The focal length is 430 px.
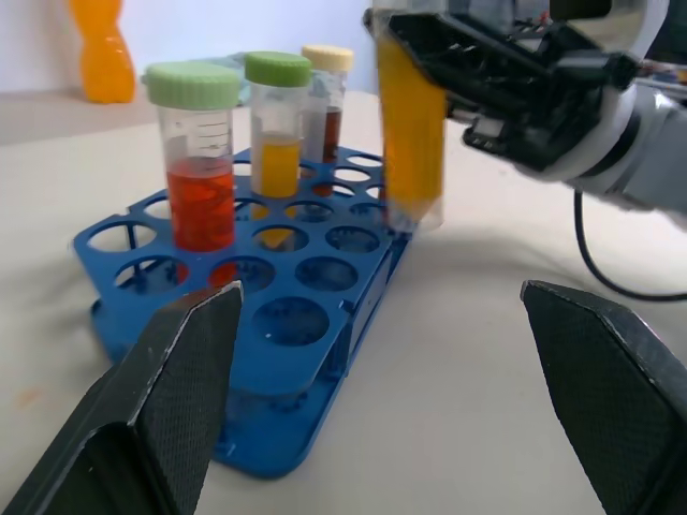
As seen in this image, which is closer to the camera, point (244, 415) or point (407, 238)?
point (244, 415)

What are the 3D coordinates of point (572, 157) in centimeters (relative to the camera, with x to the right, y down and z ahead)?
(10.8, -4.8, 19.9)

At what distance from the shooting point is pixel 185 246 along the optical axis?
18.9cm

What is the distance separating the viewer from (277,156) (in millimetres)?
236

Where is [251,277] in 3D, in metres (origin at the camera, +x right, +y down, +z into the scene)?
(-0.042, 0.009, 0.192)

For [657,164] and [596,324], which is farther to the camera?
[657,164]

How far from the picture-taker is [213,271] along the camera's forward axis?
0.600ft

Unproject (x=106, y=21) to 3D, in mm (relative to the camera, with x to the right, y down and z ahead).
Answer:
(-282, -280, 496)

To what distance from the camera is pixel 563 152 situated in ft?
0.649

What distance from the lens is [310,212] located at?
244mm

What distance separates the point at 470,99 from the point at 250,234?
0.387 ft

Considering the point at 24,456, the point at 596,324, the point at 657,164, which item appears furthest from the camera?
the point at 657,164

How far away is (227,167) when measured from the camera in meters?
0.181

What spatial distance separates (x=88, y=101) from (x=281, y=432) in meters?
0.548

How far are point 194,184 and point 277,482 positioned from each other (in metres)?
0.120

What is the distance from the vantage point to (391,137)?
0.187m

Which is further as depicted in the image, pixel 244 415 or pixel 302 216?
pixel 302 216

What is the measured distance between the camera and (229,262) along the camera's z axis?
19.0cm

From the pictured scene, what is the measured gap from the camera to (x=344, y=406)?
17.9 cm

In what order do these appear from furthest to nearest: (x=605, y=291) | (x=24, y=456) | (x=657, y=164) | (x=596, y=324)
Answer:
(x=605, y=291)
(x=657, y=164)
(x=24, y=456)
(x=596, y=324)

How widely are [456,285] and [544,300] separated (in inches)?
7.00

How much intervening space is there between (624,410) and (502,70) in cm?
14.5
